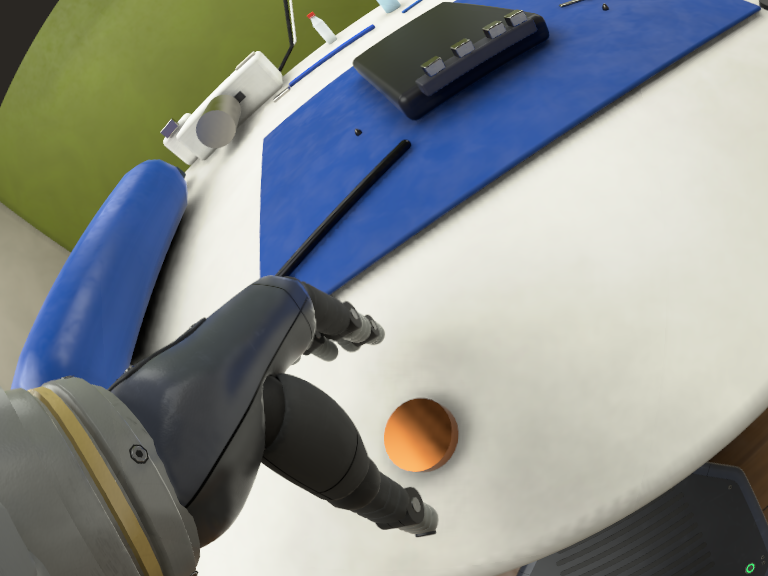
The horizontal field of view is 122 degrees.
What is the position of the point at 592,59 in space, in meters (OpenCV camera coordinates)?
(0.221, -0.243, 0.283)

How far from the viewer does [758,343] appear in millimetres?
121

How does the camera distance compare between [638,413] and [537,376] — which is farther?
[537,376]

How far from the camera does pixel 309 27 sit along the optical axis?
1474 mm

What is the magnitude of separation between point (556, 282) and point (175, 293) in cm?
63.7

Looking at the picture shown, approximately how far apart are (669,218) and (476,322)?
0.157 meters

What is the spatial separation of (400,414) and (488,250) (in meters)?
0.136

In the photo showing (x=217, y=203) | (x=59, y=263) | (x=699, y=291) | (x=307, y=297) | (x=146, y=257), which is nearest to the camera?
(x=307, y=297)

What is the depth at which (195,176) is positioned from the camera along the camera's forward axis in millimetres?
1036

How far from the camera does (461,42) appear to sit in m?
0.316

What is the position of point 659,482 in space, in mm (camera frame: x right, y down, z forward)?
(143, 101, 128)

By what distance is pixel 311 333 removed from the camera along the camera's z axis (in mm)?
127

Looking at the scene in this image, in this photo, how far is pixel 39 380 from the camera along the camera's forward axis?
32.4cm

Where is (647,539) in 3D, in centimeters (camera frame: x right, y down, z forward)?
(44.0, 42.0, 38.0)

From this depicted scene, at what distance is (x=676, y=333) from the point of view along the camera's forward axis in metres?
0.157

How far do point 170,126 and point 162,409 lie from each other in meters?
1.366

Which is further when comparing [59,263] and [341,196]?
[59,263]

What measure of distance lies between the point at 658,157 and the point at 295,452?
303 mm

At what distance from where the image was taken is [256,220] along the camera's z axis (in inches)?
20.86

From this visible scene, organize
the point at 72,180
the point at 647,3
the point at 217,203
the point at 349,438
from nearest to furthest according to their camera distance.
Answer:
the point at 349,438
the point at 647,3
the point at 217,203
the point at 72,180

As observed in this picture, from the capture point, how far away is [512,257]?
0.248 meters

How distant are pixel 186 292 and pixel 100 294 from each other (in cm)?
15.8

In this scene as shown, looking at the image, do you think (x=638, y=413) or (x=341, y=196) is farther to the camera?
(x=341, y=196)
